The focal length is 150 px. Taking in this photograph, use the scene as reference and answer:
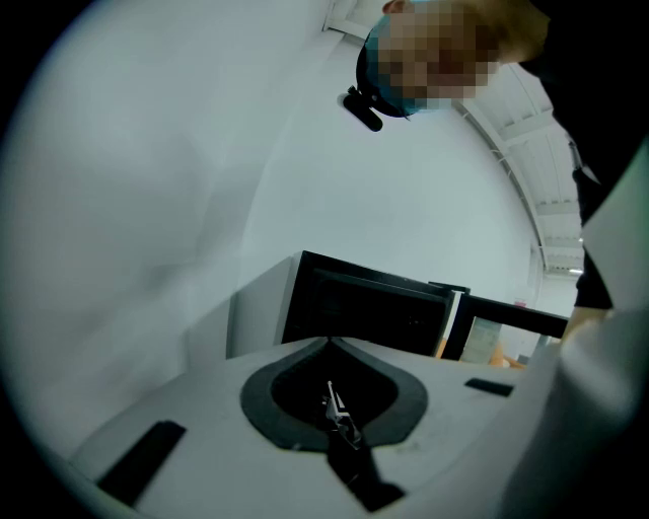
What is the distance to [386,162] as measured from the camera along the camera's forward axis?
2.041 ft

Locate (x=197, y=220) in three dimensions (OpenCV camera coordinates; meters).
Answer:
(-0.386, -0.118, 0.377)

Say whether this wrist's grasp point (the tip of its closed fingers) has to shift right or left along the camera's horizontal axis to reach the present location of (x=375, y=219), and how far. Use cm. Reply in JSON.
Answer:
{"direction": "right", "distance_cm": 20.8}

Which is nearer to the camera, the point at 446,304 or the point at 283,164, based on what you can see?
the point at 446,304

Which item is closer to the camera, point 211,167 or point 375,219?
point 211,167

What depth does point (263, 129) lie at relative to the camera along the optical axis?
43.0 centimetres

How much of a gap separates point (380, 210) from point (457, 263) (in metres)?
0.739

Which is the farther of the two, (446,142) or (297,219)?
(446,142)

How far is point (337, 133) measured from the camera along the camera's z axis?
0.537 meters

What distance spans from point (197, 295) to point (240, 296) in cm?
14.4

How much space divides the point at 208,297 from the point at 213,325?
0.327 feet

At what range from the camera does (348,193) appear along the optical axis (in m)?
0.573

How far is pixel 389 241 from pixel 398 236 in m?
0.056

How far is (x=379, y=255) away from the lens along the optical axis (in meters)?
0.642

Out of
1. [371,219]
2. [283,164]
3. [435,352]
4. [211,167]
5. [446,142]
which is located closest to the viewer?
[435,352]

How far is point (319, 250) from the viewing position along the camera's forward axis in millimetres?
551

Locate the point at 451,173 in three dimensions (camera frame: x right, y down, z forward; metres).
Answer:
(0.867, -0.587, 0.789)

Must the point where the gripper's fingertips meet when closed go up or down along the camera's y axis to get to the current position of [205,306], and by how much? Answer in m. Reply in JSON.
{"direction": "down", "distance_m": 0.100}

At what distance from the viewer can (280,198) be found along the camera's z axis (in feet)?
1.617

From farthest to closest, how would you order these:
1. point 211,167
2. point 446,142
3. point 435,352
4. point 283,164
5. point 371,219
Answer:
point 446,142 → point 371,219 → point 283,164 → point 211,167 → point 435,352

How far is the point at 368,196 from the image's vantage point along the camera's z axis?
0.604 m

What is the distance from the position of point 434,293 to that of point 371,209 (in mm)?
432

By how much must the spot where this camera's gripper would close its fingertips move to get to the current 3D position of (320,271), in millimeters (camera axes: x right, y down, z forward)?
(-14, -36, 118)

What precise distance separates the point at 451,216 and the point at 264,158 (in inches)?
42.45

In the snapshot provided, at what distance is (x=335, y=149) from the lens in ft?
1.773

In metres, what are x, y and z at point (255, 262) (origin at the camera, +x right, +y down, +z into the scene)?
(-0.230, 0.009, 0.477)

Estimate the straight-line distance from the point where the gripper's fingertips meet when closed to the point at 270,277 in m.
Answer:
0.429
